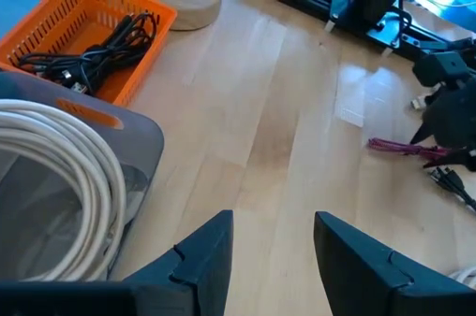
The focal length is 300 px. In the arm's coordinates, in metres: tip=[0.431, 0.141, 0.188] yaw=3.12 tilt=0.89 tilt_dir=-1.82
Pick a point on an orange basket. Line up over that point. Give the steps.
Orange basket: pixel (67, 24)
Where the gripper would land: (199, 292)
Error right in the image ≈ -0.170 m
Error up in the image ≈ 0.263 m
Image right, in the arm's axes = (cos(yaw), sin(yaw)) = (cos(3.12), sin(3.12)) = (-1.000, 0.022)
Image up, in the arm's axes = (-sin(yaw), cos(yaw)) = (-0.022, -1.000)
Move = error right × image right + error up × image up = -0.170 × (-1.000, 0.022) + 0.263 × (-0.022, -1.000) = (0.164, -0.267) m
Target = tip + move = (0.431, 0.141) + (0.164, -0.267) = (0.595, -0.126) m
Length of the move = √(0.164² + (-0.267)²) = 0.313 m
Lined up to begin with (within 0.02 m)? 0.313 ≥ 0.02, so no
